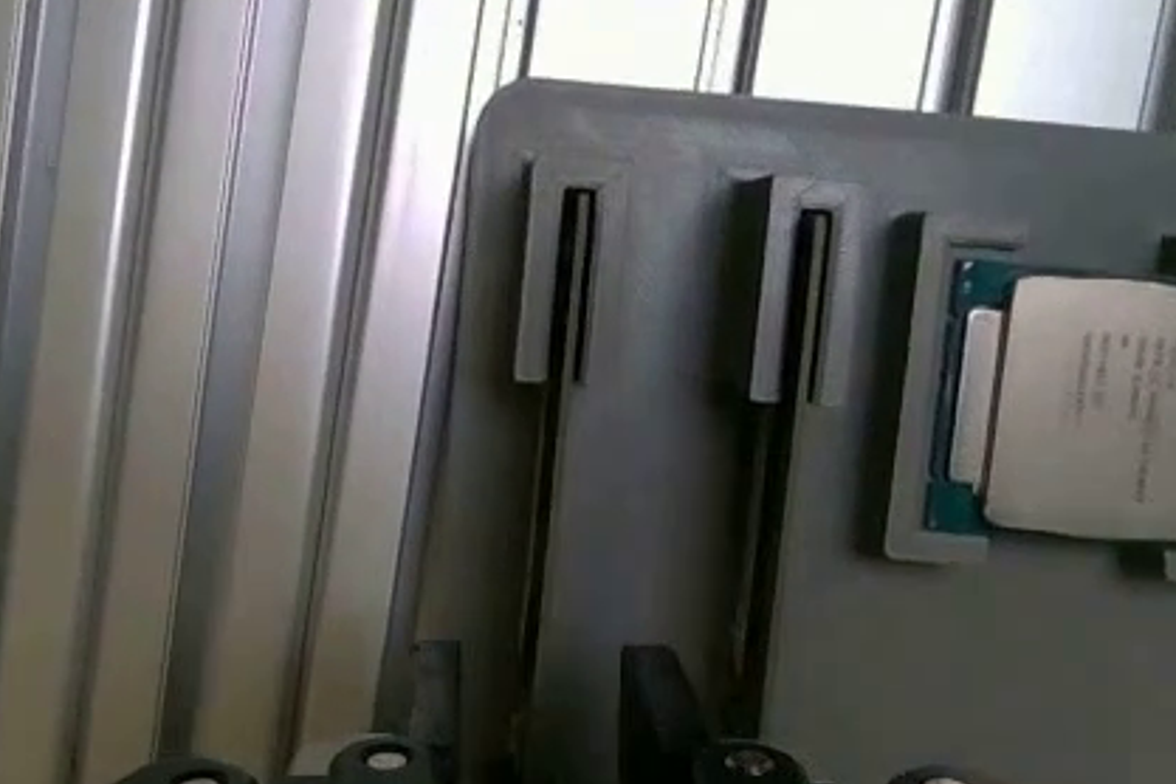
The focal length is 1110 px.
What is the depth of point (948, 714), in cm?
19.6
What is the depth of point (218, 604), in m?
0.204
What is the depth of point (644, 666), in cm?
14.6
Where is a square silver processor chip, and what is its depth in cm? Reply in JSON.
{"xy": [1115, 376], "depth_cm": 17.8}
